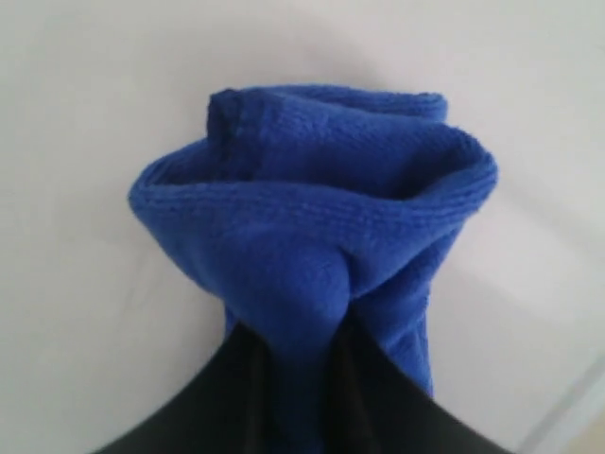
Report the depth value at the blue cloth at (312, 228). Answer in a sentence.

I'd estimate 79 mm.

